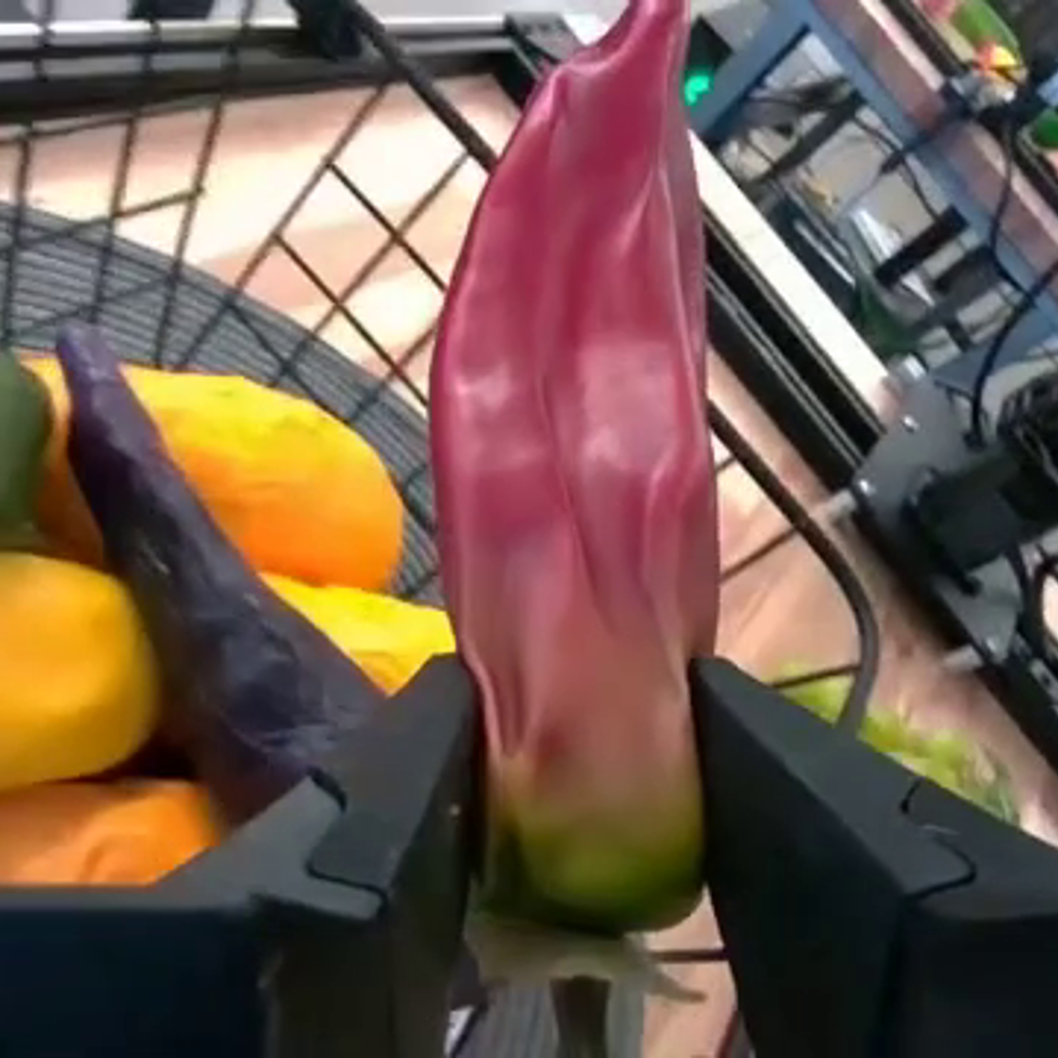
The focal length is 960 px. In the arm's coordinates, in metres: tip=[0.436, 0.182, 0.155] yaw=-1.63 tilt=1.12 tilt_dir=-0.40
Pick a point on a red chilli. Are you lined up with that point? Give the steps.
Red chilli: pixel (577, 471)
Spot straight below the gripper: (596, 703)
Gap right in the picture ≈ -0.016 m
Gap up in the picture ≈ 0.013 m
Picture right, in the arm's axes = (cos(yaw), sin(yaw)) = (cos(-1.63), sin(-1.63)) = (-0.059, -0.998)
Picture up, in the arm's axes = (-sin(yaw), cos(yaw)) = (0.998, -0.059)
Move = gap right × picture right + gap up × picture up = -0.016 × (-0.059, -0.998) + 0.013 × (0.998, -0.059) = (0.014, 0.015) m
Goal = tip + move = (0.436, 0.182) + (0.014, 0.015) = (0.450, 0.197) m
Distance to move = √(0.014² + 0.015²) = 0.021 m
Lined up (within 0.02 m)? 0.021 ≥ 0.02, so no
